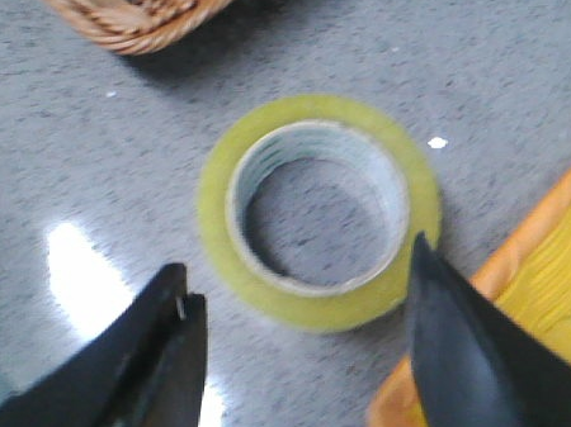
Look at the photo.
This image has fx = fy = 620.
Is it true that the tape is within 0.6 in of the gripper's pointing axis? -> no
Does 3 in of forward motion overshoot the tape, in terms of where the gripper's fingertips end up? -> no
